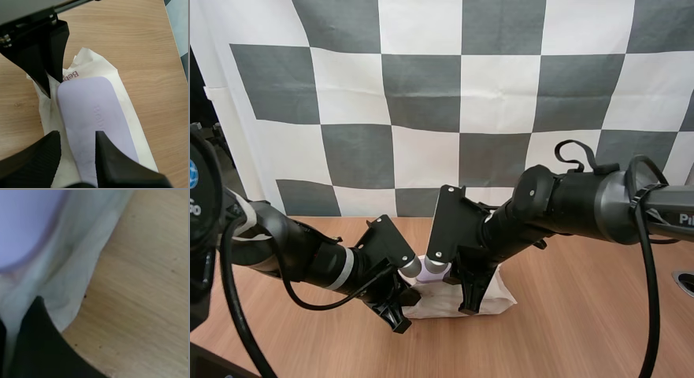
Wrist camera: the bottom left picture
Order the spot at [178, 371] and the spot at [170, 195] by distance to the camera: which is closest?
That's the spot at [178, 371].
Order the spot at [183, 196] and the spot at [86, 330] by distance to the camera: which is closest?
That's the spot at [86, 330].
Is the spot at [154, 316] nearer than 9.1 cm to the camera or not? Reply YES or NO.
NO.
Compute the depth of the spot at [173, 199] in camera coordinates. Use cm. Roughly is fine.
Approximately 20 cm.
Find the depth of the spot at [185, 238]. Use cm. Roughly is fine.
19 cm, roughly.
